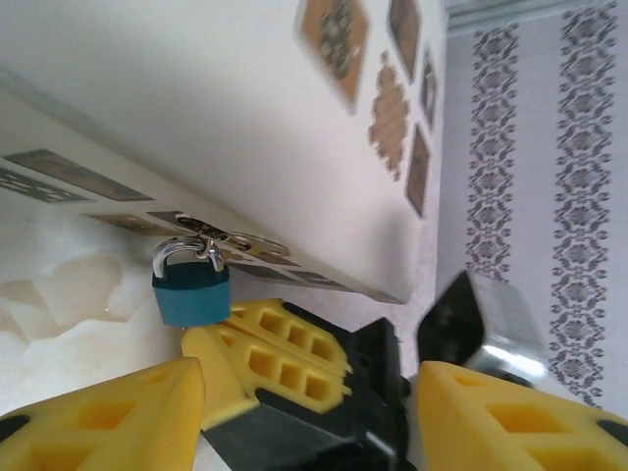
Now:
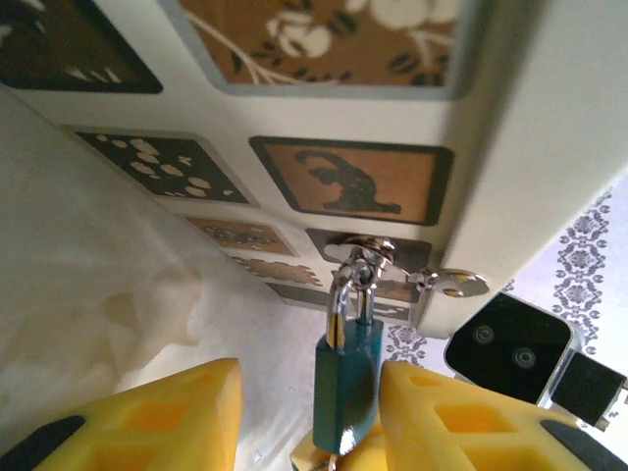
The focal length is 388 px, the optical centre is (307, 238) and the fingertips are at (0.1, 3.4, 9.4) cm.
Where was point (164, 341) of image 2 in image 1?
[80, 317]
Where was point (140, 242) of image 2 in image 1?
[34, 240]
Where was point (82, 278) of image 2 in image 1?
out of view
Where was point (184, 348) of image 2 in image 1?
[109, 324]
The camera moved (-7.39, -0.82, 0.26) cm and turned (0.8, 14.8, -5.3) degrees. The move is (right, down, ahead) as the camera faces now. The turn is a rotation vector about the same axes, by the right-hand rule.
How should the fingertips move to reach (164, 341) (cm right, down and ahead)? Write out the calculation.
Match in image 1: (80, 317)
Lens distortion: small
Without the rotation = (80, 317) rotated by (-0.8, -14.8, 5.3) degrees = (-93, 310)
Shift in x = -93 - 164 = -257 px
Pixels from centre = -93 - 307 = -400 px
Depth = (focal length * move right - pixels from centre * move ahead) / shift = (388 * (-7.39) - (-400) * 0.26) / (-257) = (-2867.32 - (-104)) / (-257) = -2763.32 / (-257) = 10.8 cm
Right of the camera = (x - centre x) * depth / focal length = (164 - 307) * 10.8 / 388 = -4.0 cm
Down from the camera = (y - centre y) * depth / focal length = (341 - 238) * 10.8 / 388 = 2.9 cm
From the fingertips = (right, down, depth) - fingertips = (-4.0, 2.9, 10.8) - (0.1, 3.4, 9.4) = (-4.1, -0.5, 1.4) cm
Between the fingers? maybe
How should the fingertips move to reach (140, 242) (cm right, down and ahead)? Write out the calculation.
Match in image 1: (34, 240)
Lens distortion: small
Without the rotation = (34, 240) rotated by (-0.8, -14.8, 5.3) degrees = (-153, 209)
Shift in x = -153 - 140 = -293 px
Pixels from centre = -153 - 307 = -460 px
Depth = (focal length * move right - pixels from centre * move ahead) / shift = (388 * (-7.39) - (-460) * 0.26) / (-293) = (-2867.32 - (-119.6)) / (-293) = -2747.72 / (-293) = 9.4 cm
Right of the camera = (x - centre x) * depth / focal length = (140 - 307) * 9.4 / 388 = -4.0 cm
Down from the camera = (y - centre y) * depth / focal length = (242 - 238) * 9.4 / 388 = 0.1 cm
From the fingertips = (right, down, depth) - fingertips = (-4.0, 0.1, 9.4) - (0.1, 3.4, 9.4) = (-4.1, -3.3, 0.0) cm
Between the fingers? no
